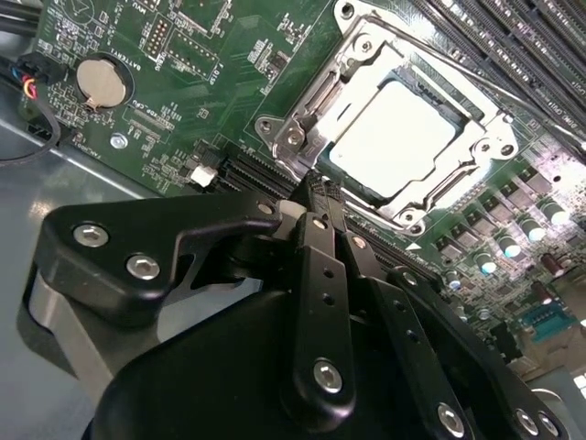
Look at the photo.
7 centimetres — is the chip near [393, 137] closer than that to the camera? Answer: No
I want to know how far the spot at pixel [298, 85] is from the chip near [393, 137]. (Unit: centimeters) Number only. Answer: 4.6
Which has the larger depth value, the spot at pixel [495, 264] or the spot at pixel [298, 85]? Answer: spot at pixel [495, 264]
